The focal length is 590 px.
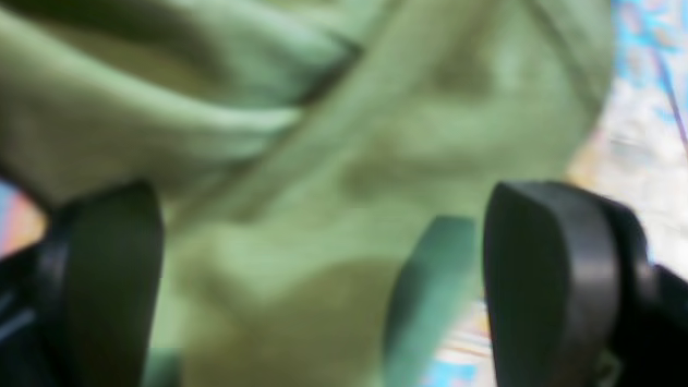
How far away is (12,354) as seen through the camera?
0.224ft

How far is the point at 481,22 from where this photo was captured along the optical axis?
127 millimetres

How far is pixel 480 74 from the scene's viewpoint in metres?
0.129

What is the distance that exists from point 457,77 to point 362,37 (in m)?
0.024

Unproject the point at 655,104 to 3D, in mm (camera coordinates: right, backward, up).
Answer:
(131, -255, 37)

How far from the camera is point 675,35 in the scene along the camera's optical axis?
0.270 metres

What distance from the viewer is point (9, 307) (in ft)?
0.230

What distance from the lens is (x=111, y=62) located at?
10.4 cm

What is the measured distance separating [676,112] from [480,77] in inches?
6.83

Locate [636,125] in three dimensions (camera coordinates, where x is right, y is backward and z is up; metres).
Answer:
(0.119, -0.246, 0.027)

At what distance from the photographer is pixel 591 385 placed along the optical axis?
2.96 inches

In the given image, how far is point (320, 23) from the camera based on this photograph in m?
0.110

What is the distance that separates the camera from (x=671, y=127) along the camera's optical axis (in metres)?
0.257

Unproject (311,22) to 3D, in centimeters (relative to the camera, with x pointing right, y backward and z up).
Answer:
(-0.6, -11.0, 3.0)
